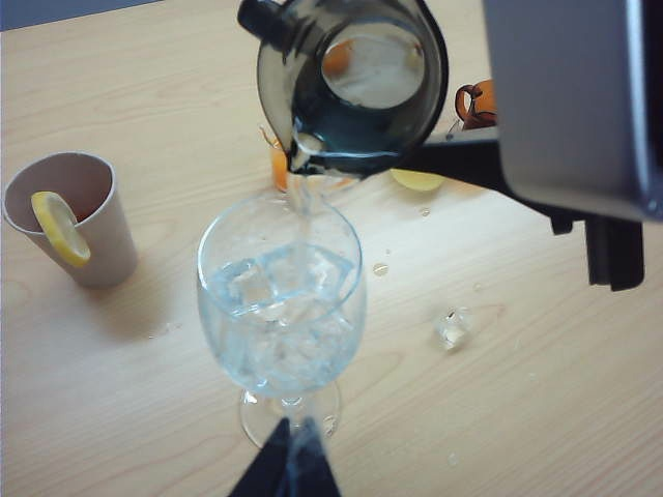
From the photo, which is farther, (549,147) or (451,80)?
(451,80)

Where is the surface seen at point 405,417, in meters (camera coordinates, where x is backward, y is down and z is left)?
(-0.349, 0.125, -0.048)

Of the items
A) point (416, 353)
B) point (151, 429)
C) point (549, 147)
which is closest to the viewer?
point (549, 147)

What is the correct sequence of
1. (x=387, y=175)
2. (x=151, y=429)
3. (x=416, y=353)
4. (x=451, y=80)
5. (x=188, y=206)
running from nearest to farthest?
(x=151, y=429) → (x=416, y=353) → (x=188, y=206) → (x=387, y=175) → (x=451, y=80)

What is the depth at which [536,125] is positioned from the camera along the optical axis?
0.072m

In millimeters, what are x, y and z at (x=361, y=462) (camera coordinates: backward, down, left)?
(-330, 149, -14)

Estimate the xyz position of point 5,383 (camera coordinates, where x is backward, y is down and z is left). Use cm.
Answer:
(-34.4, 9.8, 24.5)

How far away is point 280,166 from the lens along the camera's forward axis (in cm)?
44.2

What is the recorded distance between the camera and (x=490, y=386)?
1.205 feet

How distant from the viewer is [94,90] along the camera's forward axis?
53.3 centimetres

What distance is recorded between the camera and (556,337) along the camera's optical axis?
395mm

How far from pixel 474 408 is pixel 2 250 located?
0.414 meters

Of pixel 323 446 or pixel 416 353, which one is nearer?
pixel 323 446

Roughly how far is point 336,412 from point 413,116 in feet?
0.841

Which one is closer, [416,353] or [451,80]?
[416,353]

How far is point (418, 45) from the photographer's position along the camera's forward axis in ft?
0.471

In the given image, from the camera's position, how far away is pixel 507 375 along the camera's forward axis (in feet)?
1.224

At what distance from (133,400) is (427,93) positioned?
1.013 ft

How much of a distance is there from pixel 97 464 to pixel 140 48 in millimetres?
481

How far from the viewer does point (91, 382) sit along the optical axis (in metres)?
0.349

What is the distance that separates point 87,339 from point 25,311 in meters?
0.059

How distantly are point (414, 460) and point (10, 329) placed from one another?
1.059 feet

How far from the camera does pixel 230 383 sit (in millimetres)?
355
